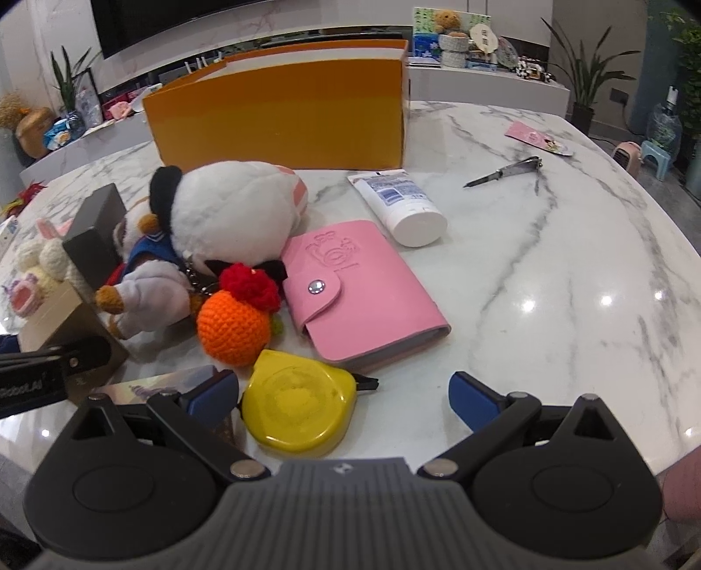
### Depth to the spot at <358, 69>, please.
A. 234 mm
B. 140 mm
A.

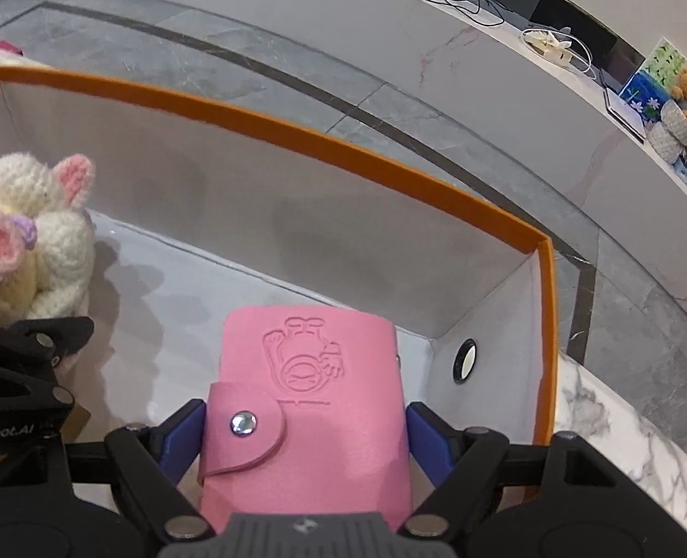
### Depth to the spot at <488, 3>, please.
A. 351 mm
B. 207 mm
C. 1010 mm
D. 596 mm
C.

